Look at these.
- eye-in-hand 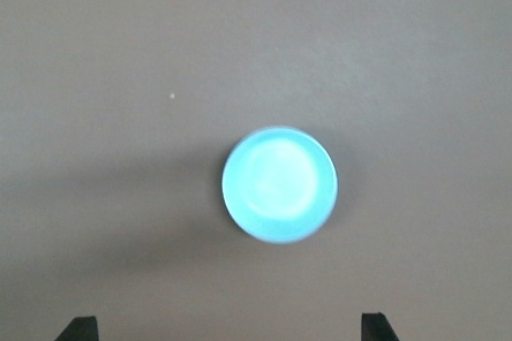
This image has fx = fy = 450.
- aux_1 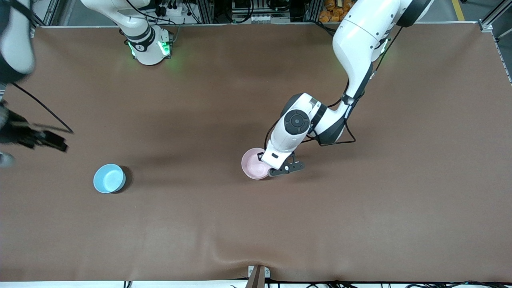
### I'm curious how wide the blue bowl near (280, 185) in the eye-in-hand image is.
12.6 cm

